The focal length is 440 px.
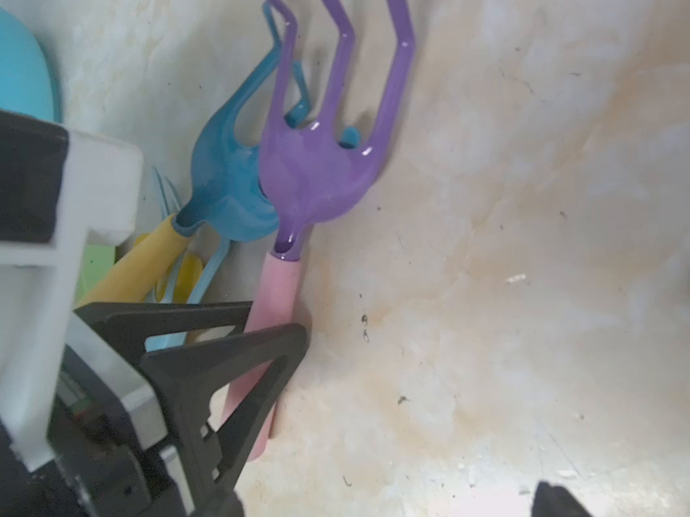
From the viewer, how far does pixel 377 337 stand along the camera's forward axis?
0.194m

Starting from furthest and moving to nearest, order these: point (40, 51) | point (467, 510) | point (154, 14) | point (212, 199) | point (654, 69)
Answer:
point (40, 51), point (154, 14), point (212, 199), point (467, 510), point (654, 69)

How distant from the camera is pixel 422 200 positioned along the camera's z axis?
17.6 cm

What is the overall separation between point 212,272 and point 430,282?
0.405ft

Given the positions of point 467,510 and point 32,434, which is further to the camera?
point 467,510

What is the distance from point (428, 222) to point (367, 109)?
0.054 m

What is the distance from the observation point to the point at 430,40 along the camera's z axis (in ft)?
0.555

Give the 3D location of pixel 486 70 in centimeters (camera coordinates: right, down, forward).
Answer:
(5.4, -6.5, 15.7)

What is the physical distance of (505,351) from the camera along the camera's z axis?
0.522 feet

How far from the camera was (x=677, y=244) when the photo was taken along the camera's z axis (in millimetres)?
124

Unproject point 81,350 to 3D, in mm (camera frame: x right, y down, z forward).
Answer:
(-88, 29, 161)

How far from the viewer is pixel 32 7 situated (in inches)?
14.77

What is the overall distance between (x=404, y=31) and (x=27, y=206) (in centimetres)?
13.6

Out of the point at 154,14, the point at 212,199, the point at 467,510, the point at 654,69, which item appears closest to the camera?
the point at 654,69

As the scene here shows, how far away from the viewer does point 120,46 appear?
0.302 m

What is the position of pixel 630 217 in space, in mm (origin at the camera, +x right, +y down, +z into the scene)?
(92, -12, 132)

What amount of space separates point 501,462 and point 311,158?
0.137m

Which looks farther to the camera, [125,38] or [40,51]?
[40,51]

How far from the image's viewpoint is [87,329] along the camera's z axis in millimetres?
171

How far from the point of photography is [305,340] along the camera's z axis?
8.07 inches

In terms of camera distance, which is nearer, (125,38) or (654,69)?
(654,69)

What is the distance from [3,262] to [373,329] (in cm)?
12.7

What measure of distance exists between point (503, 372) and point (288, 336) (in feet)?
0.293
